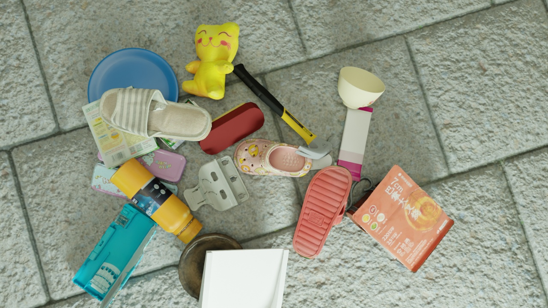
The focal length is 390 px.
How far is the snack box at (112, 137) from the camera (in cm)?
95.4
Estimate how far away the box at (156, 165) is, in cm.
97.6
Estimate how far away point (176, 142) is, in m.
0.936
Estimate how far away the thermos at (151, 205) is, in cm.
93.5
